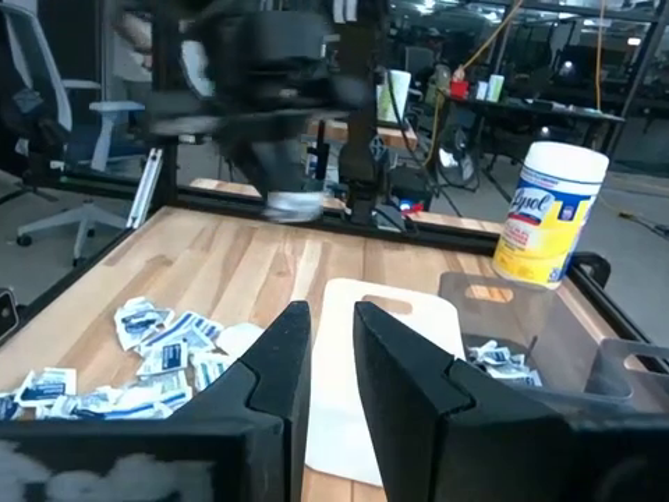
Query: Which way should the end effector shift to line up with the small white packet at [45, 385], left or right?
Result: left
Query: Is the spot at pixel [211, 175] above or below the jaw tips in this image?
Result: above
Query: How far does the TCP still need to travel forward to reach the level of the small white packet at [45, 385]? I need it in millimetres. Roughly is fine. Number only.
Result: 250
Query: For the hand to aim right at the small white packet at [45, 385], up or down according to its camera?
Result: down
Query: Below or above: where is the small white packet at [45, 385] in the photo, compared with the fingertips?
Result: below
